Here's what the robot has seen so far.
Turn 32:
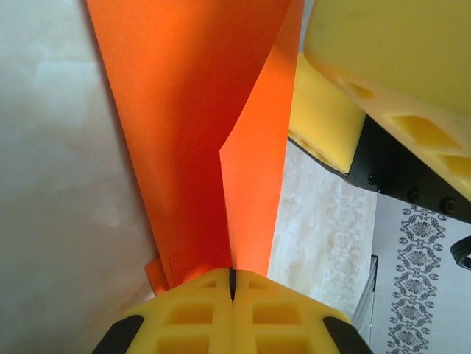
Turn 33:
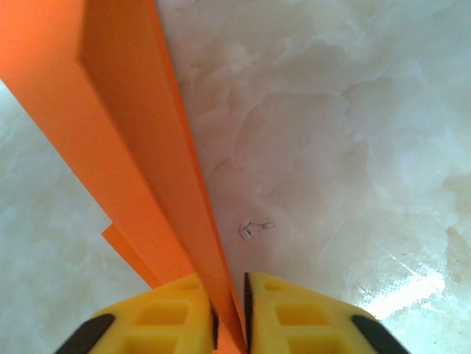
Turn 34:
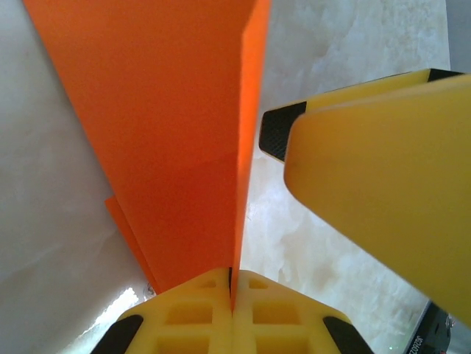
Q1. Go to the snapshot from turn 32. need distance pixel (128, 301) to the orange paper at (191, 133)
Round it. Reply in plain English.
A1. They're about 5 centimetres apart.

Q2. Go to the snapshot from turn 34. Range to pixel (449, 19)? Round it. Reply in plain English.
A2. Depth: 36 centimetres.

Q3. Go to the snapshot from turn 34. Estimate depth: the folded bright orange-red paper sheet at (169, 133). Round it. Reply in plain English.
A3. Approximately 10 centimetres.

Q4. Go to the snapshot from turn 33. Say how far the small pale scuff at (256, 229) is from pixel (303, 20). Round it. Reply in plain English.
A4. Estimated: 9 centimetres.

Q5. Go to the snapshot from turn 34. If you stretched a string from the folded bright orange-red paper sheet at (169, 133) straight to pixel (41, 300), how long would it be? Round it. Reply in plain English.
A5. Approximately 7 centimetres.

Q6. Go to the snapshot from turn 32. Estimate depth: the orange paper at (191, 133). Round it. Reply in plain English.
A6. The depth is 8 centimetres.

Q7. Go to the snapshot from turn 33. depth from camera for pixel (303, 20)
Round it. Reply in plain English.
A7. It's about 12 centimetres away.

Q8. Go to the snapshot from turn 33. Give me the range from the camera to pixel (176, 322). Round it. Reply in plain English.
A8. Maybe 7 centimetres.

